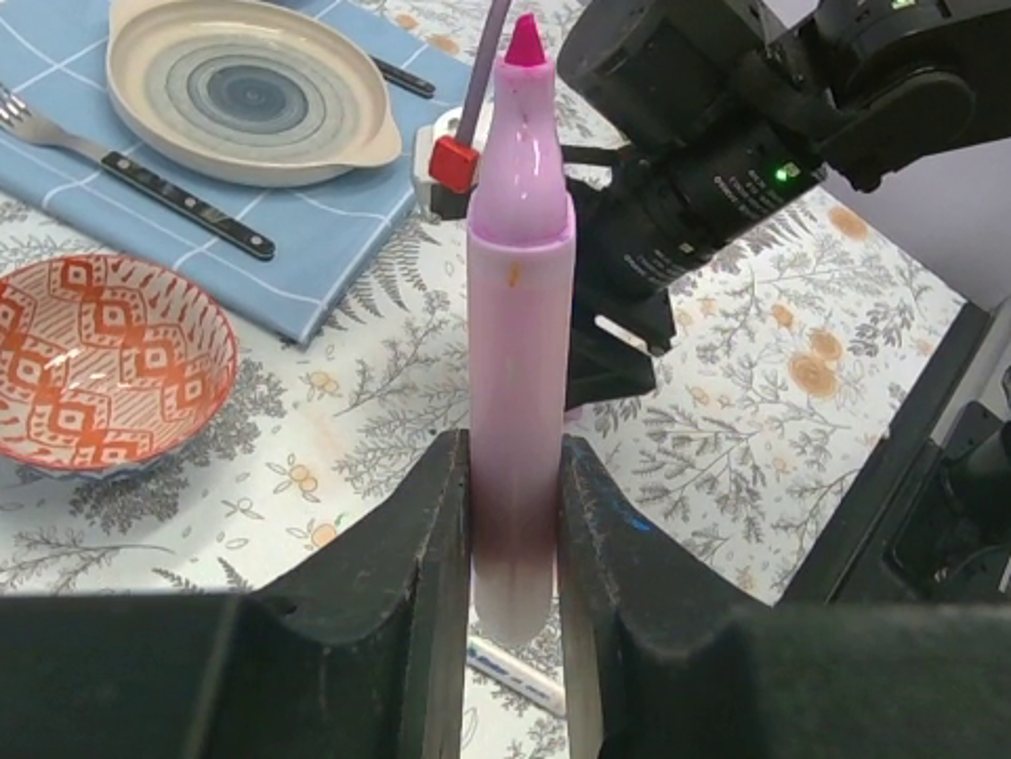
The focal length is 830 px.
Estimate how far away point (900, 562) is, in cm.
51.4
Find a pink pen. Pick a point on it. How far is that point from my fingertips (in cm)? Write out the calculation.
Where the fingertips would meet: pixel (514, 452), depth ≈ 14.9 cm
Pink pen: pixel (522, 213), depth ≈ 10.1 cm
Ahead = object depth − fingertip depth = 10.1 − 14.9 = -4.8 cm
Right of the fingertips ≈ 0.1 cm
Down from the fingertips ≈ -3.5 cm
Distance = √(ahead² + right² + down²) = √((-4.8)² + 0.1² + (-3.5)²) = 5.9 cm
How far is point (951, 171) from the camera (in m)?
0.746
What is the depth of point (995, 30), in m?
0.282
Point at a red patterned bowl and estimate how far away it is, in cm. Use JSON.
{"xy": [87, 364], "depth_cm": 40.5}
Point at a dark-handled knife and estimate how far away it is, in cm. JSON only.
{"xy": [396, 76], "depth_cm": 64.4}
